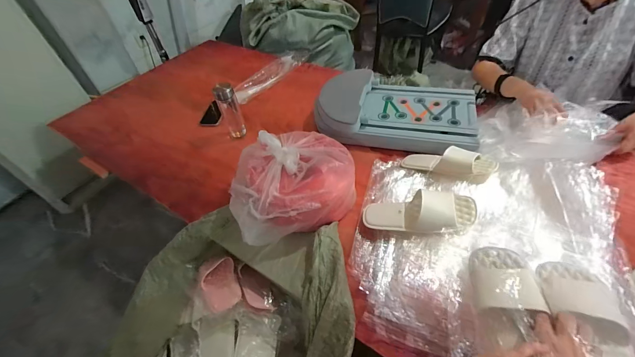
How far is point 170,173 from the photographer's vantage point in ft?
3.983

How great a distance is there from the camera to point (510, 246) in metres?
0.564

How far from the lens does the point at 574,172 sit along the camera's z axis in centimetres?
61.9

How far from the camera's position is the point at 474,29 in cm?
189.4

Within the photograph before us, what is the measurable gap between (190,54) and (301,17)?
0.572m

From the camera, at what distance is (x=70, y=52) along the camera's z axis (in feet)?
4.753

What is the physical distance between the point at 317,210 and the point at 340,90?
0.485m

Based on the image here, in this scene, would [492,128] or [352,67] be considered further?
[352,67]

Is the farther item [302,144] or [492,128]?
[492,128]

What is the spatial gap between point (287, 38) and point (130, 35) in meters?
0.958

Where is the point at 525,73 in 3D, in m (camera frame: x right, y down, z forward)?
(0.707, -0.355, 0.976)

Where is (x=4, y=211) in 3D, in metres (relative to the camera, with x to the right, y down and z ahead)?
(-1.526, 0.162, 1.404)

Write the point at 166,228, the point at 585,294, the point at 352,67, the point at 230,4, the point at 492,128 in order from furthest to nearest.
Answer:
the point at 230,4 → the point at 352,67 → the point at 166,228 → the point at 492,128 → the point at 585,294

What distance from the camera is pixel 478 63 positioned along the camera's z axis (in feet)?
3.297

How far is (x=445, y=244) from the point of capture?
60.5cm

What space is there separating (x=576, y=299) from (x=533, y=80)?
0.786 meters

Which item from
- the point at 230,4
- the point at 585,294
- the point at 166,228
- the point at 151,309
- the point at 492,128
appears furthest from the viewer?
the point at 230,4

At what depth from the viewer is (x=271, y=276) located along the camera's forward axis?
2.144ft

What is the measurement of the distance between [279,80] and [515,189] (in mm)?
928

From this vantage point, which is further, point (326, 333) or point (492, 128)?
point (492, 128)

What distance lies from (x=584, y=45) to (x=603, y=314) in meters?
0.834

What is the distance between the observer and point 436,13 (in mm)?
1789

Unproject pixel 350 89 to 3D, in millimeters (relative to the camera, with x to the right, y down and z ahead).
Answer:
(111, -303, 980)
